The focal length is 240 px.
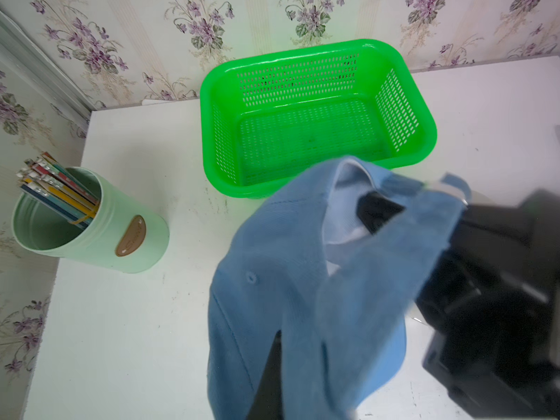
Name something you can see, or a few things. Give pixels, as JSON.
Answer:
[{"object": "blue cloth", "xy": [271, 290]}]

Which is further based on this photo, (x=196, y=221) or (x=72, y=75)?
(x=72, y=75)

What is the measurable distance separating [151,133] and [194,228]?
0.775 ft

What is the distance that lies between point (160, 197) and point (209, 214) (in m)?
0.107

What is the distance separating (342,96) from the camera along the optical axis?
0.511m

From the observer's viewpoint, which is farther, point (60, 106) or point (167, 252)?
point (60, 106)

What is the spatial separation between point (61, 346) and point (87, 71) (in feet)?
1.621

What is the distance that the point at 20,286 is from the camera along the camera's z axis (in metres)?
0.429

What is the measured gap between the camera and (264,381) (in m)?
0.069

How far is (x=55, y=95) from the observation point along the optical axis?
20.32 inches

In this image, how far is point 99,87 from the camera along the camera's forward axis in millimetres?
552

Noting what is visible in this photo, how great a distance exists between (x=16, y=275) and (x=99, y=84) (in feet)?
1.268

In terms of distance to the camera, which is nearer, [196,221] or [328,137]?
[196,221]

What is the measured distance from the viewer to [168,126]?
0.528 meters

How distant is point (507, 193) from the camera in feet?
1.354

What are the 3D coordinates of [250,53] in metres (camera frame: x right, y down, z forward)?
(-0.063, -0.314, 0.506)

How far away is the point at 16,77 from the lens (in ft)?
1.506

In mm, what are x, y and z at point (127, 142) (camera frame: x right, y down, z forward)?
(-322, -134, 520)
